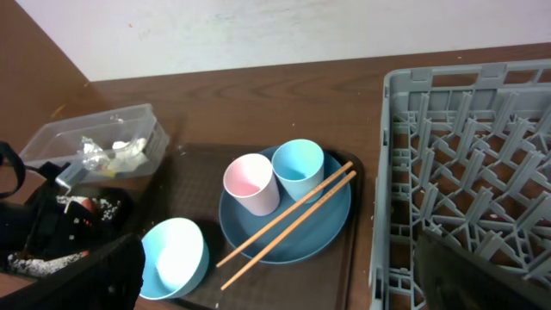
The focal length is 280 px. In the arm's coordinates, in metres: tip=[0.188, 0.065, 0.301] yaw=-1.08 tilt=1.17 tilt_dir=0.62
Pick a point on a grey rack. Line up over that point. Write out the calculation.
Grey rack: at (463, 185)
Where the gripper would land: below the picture
Error right in the picture ≈ 0.183 m
Error up in the picture ≈ 0.182 m
Picture right, in the arm's axes = (cos(yaw), sin(yaw)) = (cos(-1.08), sin(-1.08)) = (0.471, -0.882)
Picture up, in the arm's axes = (-sin(yaw), cos(yaw)) = (0.882, 0.471)
Move = error right * picture right + error up * picture up = 0.183 * (0.471, -0.882) + 0.182 * (0.882, 0.471) = (0.247, -0.076) m
Target = tip + move = (0.188, 0.065) + (0.247, -0.076) = (0.435, -0.011) m
Length of the move = sqrt(0.247^2 + (-0.076)^2) = 0.258 m
Lined up before the move (within 0.02 m)? 0.258 >= 0.02, so no
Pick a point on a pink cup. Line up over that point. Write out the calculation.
Pink cup: at (250, 179)
Where the gripper would land: below the picture
Error right in the picture ≈ -0.118 m
Error up in the picture ≈ 0.234 m
Picture right, in the arm's axes = (cos(yaw), sin(yaw)) = (cos(-1.08), sin(-1.08)) = (0.471, -0.882)
Picture up, in the arm's axes = (-sin(yaw), cos(yaw)) = (0.882, 0.471)
Move = error right * picture right + error up * picture up = -0.118 * (0.471, -0.882) + 0.234 * (0.882, 0.471) = (0.151, 0.214) m
Target = tip + move = (0.188, 0.065) + (0.151, 0.214) = (0.339, 0.279) m
Length of the move = sqrt(0.151^2 + 0.214^2) = 0.262 m
Lined up before the move (within 0.02 m)? 0.262 >= 0.02, so no
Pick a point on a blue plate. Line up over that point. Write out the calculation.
Blue plate: at (316, 232)
Where the gripper would land: below the picture
Error right in the picture ≈ -0.026 m
Error up in the picture ≈ 0.151 m
Picture right, in the arm's axes = (cos(yaw), sin(yaw)) = (cos(-1.08), sin(-1.08)) = (0.471, -0.882)
Picture up, in the arm's axes = (-sin(yaw), cos(yaw)) = (0.882, 0.471)
Move = error right * picture right + error up * picture up = -0.026 * (0.471, -0.882) + 0.151 * (0.882, 0.471) = (0.121, 0.094) m
Target = tip + move = (0.188, 0.065) + (0.121, 0.094) = (0.309, 0.159) m
Length of the move = sqrt(0.121^2 + 0.094^2) = 0.153 m
Lined up before the move (within 0.02 m)? 0.153 >= 0.02, so no
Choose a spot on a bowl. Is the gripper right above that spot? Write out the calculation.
Bowl: at (175, 245)
Where the gripper would land: below the picture
Error right in the picture ≈ -0.256 m
Error up in the picture ≈ 0.151 m
Picture right, in the arm's axes = (cos(yaw), sin(yaw)) = (cos(-1.08), sin(-1.08)) = (0.471, -0.882)
Picture up, in the arm's axes = (-sin(yaw), cos(yaw)) = (0.882, 0.471)
Move = error right * picture right + error up * picture up = -0.256 * (0.471, -0.882) + 0.151 * (0.882, 0.471) = (0.013, 0.297) m
Target = tip + move = (0.188, 0.065) + (0.013, 0.297) = (0.201, 0.362) m
Length of the move = sqrt(0.013^2 + 0.297^2) = 0.297 m
Lined up (within 0.02 m)? 0.297 >= 0.02, so no
